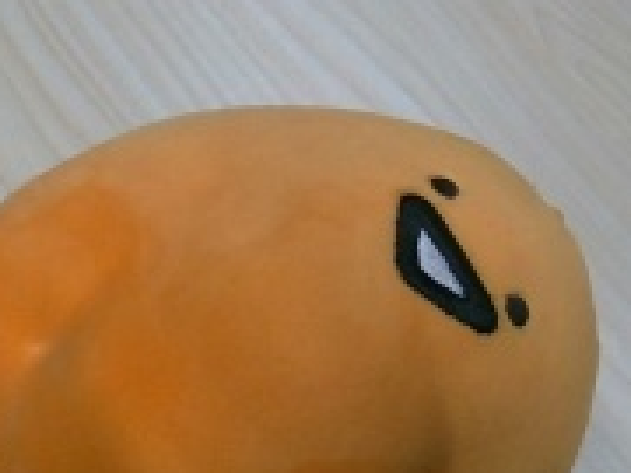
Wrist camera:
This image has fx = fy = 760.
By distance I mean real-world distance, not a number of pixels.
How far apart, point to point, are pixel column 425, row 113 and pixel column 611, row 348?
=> 10.0 centimeters
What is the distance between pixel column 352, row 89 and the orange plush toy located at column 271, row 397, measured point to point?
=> 17.4 centimeters
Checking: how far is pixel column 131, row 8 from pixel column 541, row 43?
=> 15.2 centimeters
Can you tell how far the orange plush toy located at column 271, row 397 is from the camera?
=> 11.6 centimeters
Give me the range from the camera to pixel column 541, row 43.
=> 29.3 centimeters
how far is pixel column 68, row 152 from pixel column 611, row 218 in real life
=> 18.4 centimeters
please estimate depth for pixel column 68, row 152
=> 24.5 centimeters
